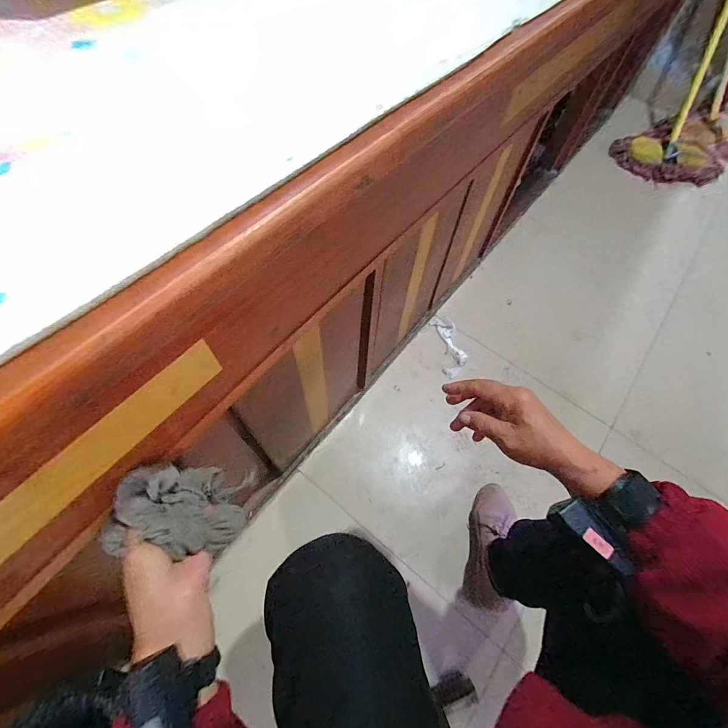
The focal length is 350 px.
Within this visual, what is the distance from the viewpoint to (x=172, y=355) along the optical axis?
0.288 meters

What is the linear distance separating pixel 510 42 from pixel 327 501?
2.657 ft

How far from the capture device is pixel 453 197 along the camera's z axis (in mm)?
643

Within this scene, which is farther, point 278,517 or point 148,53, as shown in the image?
point 278,517

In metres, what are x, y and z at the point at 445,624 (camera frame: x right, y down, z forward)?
(0.163, 0.523, 0.689)

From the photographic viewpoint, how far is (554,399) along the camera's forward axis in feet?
3.169

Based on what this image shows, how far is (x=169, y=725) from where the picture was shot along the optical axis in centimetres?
24.0

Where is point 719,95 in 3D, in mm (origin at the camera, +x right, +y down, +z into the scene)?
(1344, -1015, 1358)

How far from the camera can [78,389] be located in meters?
0.195

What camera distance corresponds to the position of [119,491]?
0.330 m

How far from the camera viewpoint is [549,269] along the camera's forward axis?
1.098 meters

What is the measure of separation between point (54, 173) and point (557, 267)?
1180 millimetres

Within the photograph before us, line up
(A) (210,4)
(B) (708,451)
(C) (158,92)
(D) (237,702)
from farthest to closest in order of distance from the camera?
(B) (708,451) → (D) (237,702) → (A) (210,4) → (C) (158,92)

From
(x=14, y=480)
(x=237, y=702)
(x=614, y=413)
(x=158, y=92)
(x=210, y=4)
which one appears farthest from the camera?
(x=614, y=413)

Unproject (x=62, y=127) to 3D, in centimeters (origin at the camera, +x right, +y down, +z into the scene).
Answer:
(-23.6, -18.4, 27.2)

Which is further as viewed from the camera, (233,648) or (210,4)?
(233,648)

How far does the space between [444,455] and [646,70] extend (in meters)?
1.930

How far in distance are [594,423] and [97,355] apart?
3.494 feet

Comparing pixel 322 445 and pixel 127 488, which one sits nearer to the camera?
pixel 127 488

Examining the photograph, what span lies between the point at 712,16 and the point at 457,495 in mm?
1861

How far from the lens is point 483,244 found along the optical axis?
3.452 feet

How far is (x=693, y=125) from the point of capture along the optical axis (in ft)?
4.834

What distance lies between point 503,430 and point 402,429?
545 millimetres
